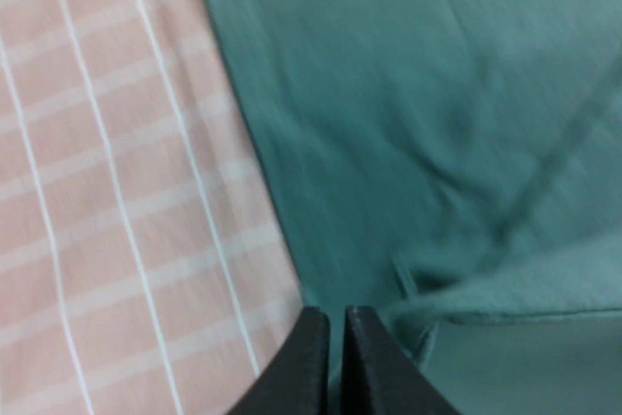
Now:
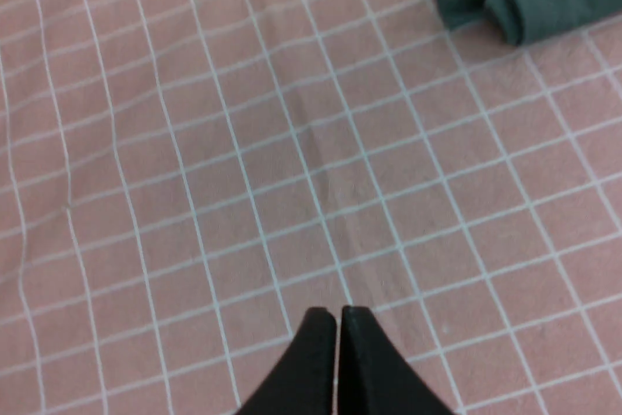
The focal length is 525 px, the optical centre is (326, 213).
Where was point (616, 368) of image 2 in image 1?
out of view
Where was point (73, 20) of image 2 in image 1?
out of view
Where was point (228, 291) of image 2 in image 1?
out of view
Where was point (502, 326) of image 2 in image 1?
out of view
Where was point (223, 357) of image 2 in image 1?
out of view
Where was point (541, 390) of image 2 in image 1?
out of view
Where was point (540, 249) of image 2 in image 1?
out of view
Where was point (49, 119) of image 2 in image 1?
out of view
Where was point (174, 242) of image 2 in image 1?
out of view
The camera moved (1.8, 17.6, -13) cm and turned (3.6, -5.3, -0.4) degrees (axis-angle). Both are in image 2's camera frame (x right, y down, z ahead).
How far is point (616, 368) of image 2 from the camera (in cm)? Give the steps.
Same point in image 1: out of view, so can't triangulate
Depth by eye ≈ 33.2 cm
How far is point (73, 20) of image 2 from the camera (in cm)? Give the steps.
Same point in image 1: out of view, so can't triangulate
Depth by eye ≈ 48.6 cm
